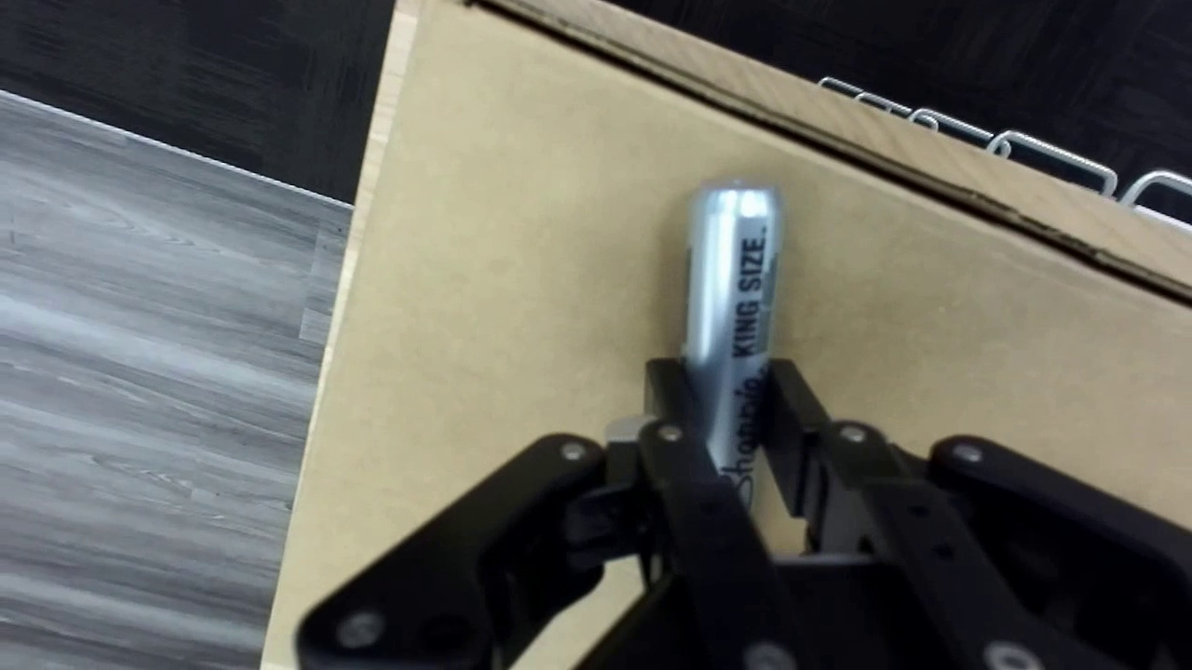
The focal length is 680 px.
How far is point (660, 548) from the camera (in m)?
0.102
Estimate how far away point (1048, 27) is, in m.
1.023
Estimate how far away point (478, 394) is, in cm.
18.2
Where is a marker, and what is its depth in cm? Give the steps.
Location: (731, 269)
Edge pixels: (684, 343), (768, 348)
Apparent size = √((768 − 684)² + (348 − 343)²) = 84 px
Physical size ≈ 1.9 cm
Depth = focal length × physical size ÷ apparent size = 680 × 1.9 ÷ 84 = 15.4 cm
